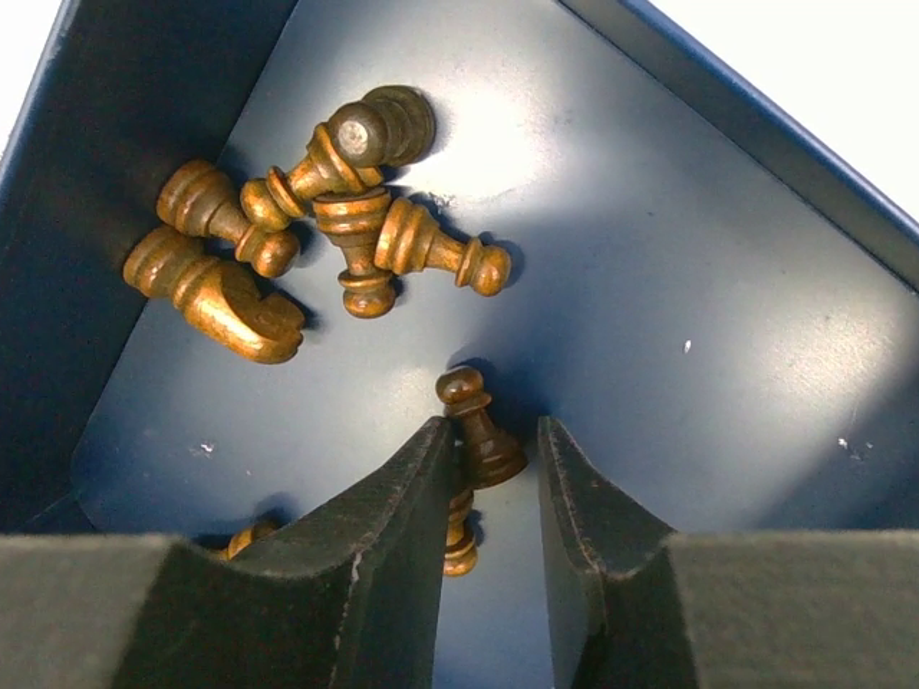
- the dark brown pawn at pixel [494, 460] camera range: 14.5 cm
